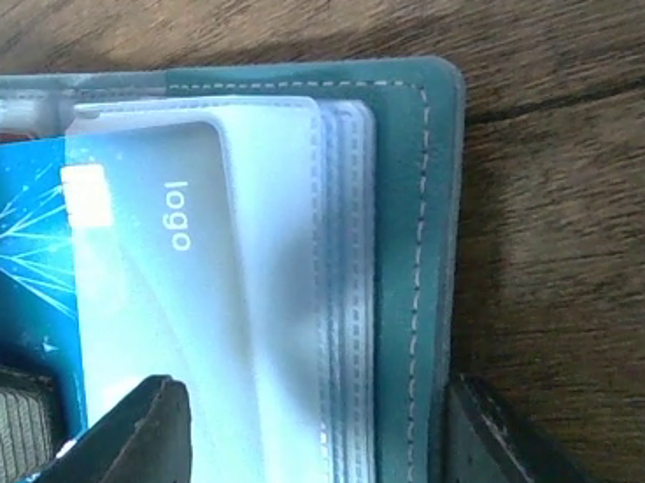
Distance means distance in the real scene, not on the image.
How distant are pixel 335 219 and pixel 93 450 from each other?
0.138 ft

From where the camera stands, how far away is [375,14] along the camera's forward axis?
97 mm

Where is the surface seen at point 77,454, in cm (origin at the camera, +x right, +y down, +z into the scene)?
(-2.5, 2.2, 7.1)

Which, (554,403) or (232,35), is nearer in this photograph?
(554,403)

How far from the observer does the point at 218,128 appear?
0.333 ft

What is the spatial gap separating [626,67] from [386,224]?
0.035 meters

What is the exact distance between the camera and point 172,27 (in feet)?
0.397

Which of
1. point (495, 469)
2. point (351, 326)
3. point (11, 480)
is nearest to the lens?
point (495, 469)

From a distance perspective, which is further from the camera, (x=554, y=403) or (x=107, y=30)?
(x=107, y=30)

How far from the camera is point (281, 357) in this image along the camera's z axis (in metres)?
0.104

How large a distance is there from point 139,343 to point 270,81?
0.050 metres

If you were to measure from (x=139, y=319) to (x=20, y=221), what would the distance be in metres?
0.028

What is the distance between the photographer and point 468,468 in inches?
3.44

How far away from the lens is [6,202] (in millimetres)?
119

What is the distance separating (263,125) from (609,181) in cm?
4.6

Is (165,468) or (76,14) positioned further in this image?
(76,14)

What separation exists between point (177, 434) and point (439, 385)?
0.037 meters

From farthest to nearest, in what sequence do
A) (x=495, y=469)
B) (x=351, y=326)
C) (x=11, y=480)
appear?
(x=11, y=480) → (x=351, y=326) → (x=495, y=469)

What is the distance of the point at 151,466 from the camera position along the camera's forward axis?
0.263 feet

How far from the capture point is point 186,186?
10.7 cm

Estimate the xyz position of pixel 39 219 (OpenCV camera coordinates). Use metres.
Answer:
(-0.049, -0.004, 0.118)

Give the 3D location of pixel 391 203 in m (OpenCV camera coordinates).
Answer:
(0.009, -0.005, 0.092)

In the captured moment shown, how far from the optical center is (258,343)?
0.106 meters
